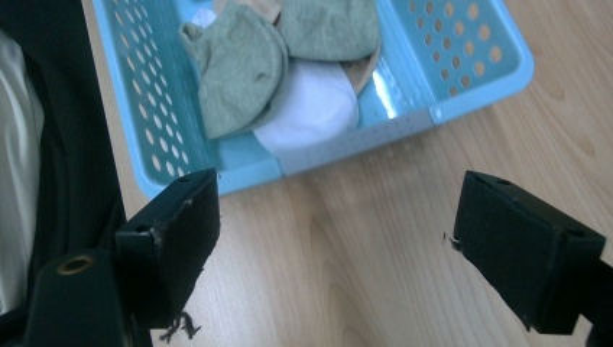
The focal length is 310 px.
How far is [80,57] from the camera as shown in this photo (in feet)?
0.848

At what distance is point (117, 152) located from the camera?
228mm

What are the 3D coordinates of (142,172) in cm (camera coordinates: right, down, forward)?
(-7.6, -0.1, 14.5)

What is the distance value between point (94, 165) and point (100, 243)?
0.207 ft

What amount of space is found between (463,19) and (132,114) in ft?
0.657

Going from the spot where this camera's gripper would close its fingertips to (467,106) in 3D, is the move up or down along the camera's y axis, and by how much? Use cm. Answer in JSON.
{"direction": "up", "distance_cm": 4.3}

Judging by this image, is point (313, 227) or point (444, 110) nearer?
point (444, 110)

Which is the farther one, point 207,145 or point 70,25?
point 70,25

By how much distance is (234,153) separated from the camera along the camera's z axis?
0.764ft

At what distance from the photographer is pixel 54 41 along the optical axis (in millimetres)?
257

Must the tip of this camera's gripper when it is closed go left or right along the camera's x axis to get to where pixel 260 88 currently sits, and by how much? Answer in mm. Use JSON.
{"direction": "left", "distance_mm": 37}

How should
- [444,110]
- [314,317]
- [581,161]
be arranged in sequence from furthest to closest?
[581,161] → [314,317] → [444,110]

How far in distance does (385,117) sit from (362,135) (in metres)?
0.098

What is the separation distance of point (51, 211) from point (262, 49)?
20.9 cm

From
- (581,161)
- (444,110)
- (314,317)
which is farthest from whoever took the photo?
(581,161)

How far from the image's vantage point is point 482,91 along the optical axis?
0.524ft

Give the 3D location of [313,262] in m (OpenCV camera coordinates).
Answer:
(0.005, 0.061, 0.219)

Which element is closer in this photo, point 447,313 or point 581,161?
point 447,313

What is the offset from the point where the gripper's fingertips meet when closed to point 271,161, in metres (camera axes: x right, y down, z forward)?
(-0.025, -0.014, 0.037)

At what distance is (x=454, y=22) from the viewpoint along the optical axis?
20.3 cm

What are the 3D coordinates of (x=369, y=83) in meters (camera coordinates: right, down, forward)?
(0.050, -0.072, 0.246)

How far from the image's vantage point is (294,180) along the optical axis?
0.755 feet

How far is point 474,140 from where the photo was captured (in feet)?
0.792

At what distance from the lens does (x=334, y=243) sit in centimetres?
22.2

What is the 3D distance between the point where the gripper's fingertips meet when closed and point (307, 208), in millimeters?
115

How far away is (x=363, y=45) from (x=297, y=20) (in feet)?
0.160

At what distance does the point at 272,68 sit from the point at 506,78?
128mm
